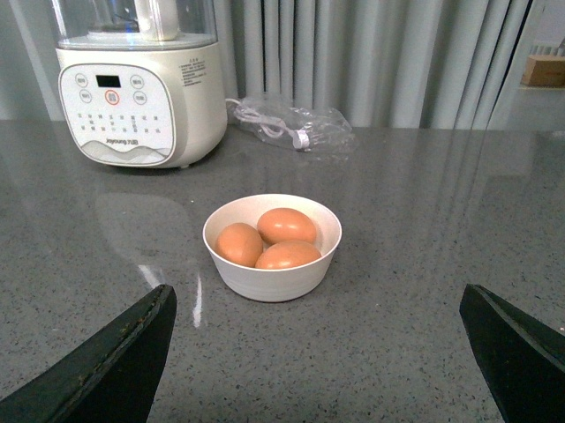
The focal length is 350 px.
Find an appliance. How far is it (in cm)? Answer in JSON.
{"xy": [142, 88], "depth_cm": 42.8}
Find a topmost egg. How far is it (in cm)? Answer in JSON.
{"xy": [283, 224], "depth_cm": 32.5}
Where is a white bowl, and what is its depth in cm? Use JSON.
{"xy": [256, 284], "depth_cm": 27.1}
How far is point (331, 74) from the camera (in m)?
0.671
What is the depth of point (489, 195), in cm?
45.9
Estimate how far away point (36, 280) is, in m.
0.313
